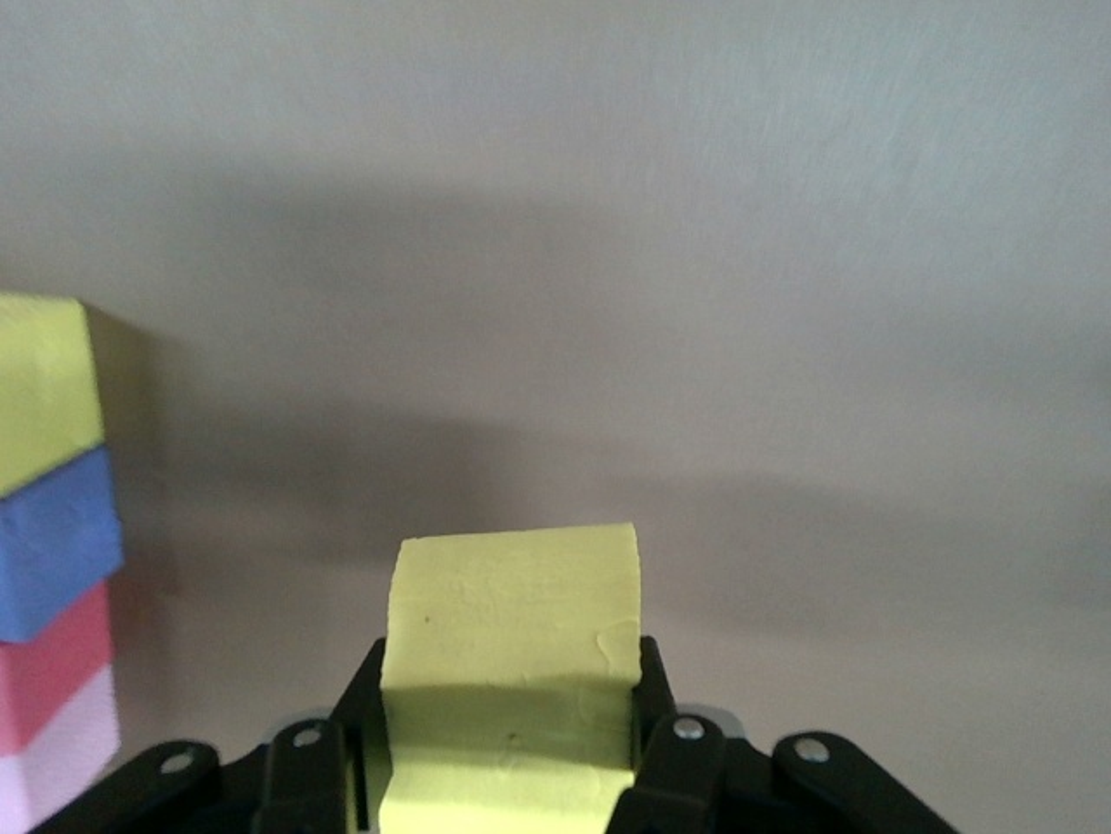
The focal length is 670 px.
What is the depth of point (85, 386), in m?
0.281
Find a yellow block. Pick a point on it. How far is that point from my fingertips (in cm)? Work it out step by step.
Where the fingertips would meet: at (515, 664), depth ≈ 16.4 cm
Yellow block: at (47, 377), depth ≈ 25.9 cm
Ahead = object depth - fingertip depth = 25.9 - 16.4 = 9.5 cm
Right of the fingertips ≈ -18.8 cm
Down from the fingertips ≈ -7.6 cm
Straight-line distance = √(ahead² + right² + down²) = √(9.5² + (-18.8)² + (-7.6)²) = 22.4 cm
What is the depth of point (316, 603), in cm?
31.8
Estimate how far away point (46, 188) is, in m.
0.257
